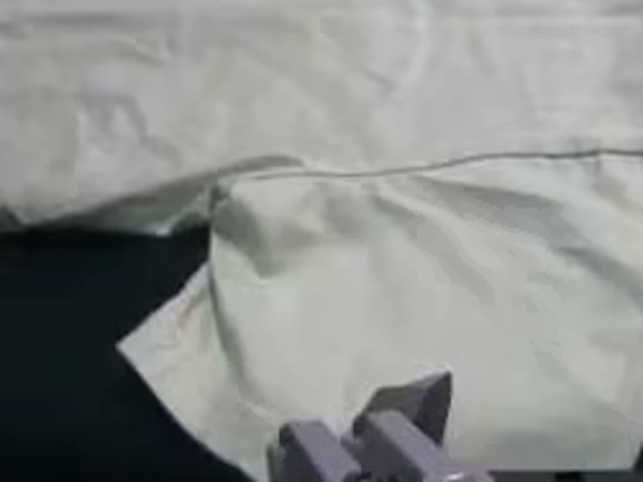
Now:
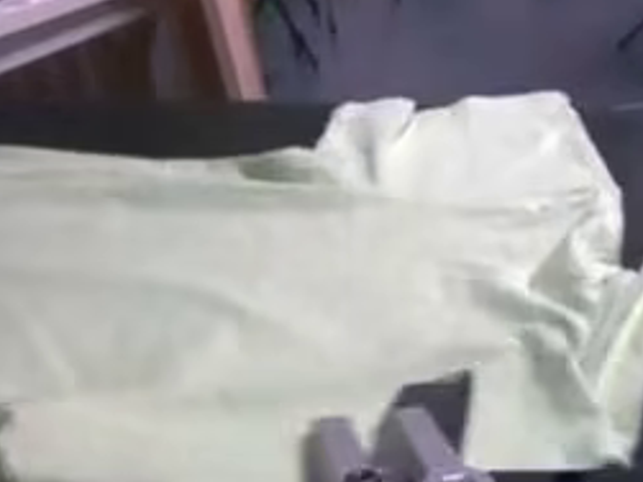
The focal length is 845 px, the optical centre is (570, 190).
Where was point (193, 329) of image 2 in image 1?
out of view
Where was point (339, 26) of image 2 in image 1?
out of view
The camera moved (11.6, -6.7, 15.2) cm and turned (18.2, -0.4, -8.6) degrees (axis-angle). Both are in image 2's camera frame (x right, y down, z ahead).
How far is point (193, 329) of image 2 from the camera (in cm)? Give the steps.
In image 1: out of view, so can't triangulate
Depth by eye: about 34.8 cm
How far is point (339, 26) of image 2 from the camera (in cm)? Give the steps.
In image 1: out of view, so can't triangulate
Depth by eye: about 395.6 cm
